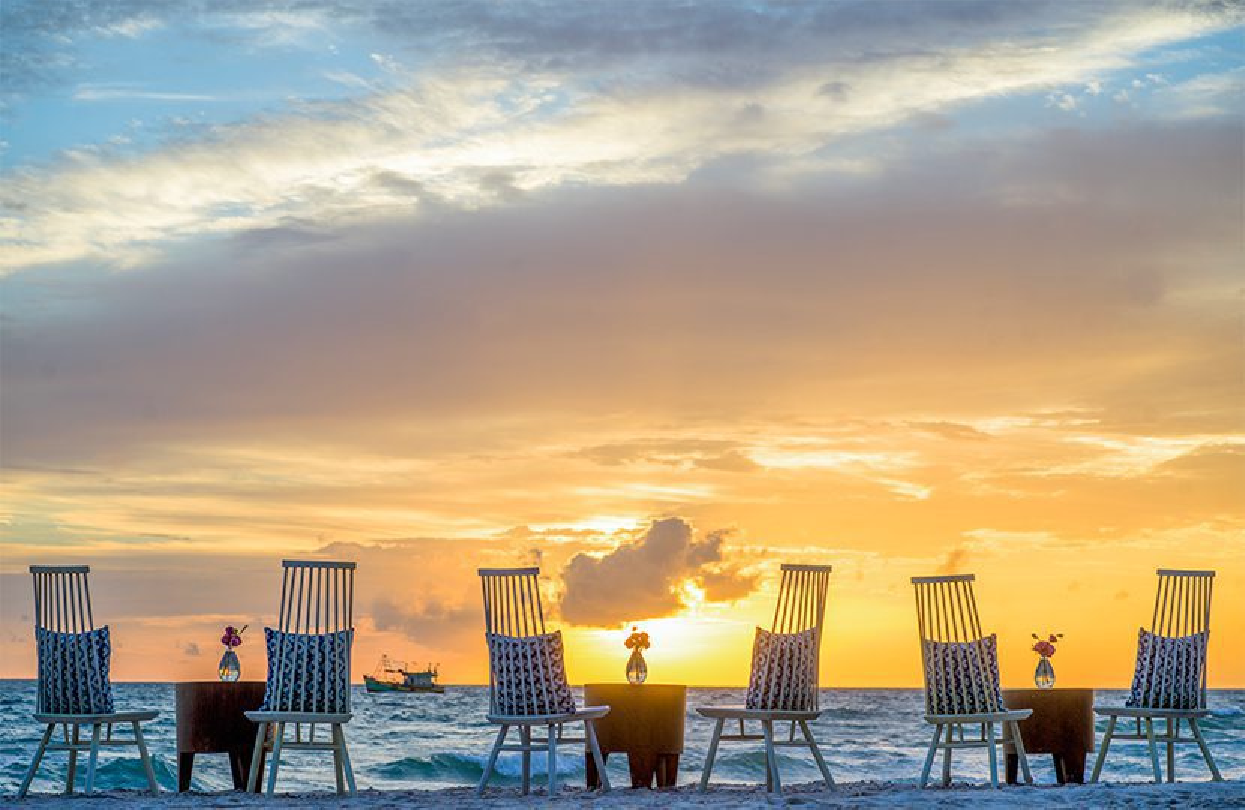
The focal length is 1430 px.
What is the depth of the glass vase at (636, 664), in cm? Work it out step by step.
Endpoints: (636, 648), (636, 685)
Physical size ≈ 26.7 cm
Size in pixels = 685 - 648 = 37 px
Depth = focal length · physical size / size in pixels = 1430 · 26.7 / 37 = 1031.9 cm
